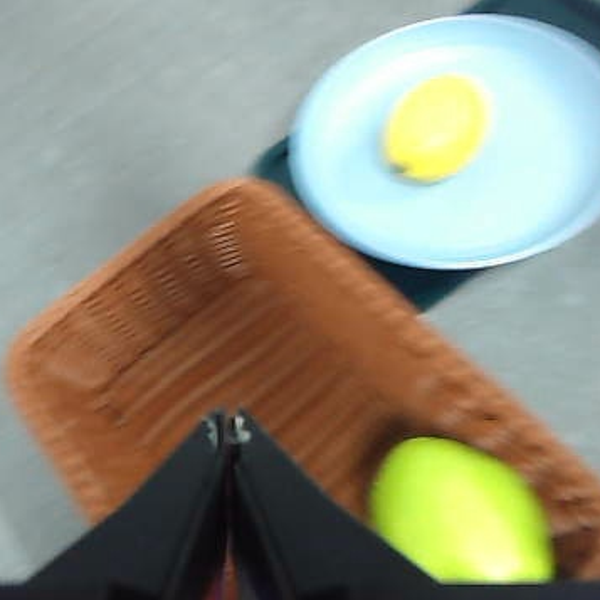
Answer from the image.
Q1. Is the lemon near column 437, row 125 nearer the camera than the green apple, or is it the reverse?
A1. The green apple

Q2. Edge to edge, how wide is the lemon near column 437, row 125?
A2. 0.068 meters

